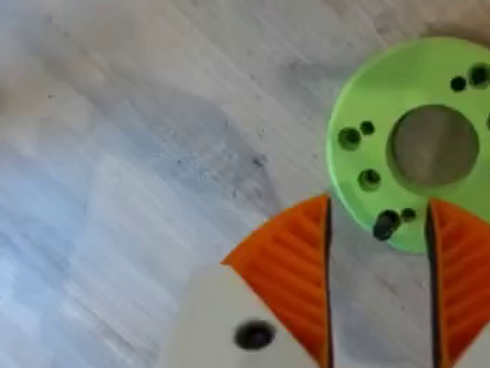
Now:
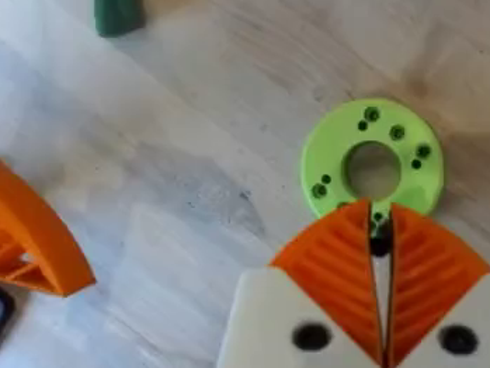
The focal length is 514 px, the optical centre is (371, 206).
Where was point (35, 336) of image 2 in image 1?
out of view
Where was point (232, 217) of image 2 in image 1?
[239, 189]
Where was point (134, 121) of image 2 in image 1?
[103, 32]
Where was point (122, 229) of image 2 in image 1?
[86, 186]
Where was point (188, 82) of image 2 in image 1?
out of view
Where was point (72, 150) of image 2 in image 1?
[14, 66]
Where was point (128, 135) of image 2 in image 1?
[95, 53]
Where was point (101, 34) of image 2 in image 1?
out of view
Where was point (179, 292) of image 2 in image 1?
[160, 280]
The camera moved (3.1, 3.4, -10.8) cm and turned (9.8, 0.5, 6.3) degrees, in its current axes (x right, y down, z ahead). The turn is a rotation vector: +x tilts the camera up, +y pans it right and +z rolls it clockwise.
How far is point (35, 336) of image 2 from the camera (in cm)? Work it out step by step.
Match in image 1: out of view, so can't triangulate
Depth by eye ≈ 38.1 cm
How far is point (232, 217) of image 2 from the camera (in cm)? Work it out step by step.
Match in image 1: (239, 189)
Lens distortion: small
Without the rotation = (239, 189) rotated by (-9.8, -0.5, -6.3) degrees = (236, 292)
Parallax in y = 292 - 217 = 75 px
Pixels from centre = 292 - 206 = 86 px
Depth = (focal length · move down - pixels from centre · move ahead) / parallax = (514 · 3.4 - 86 · (-10.8)) / 75 = (1747.6 - (-928.8)) / 75 = 2676.4 / 75 = 35.7 cm
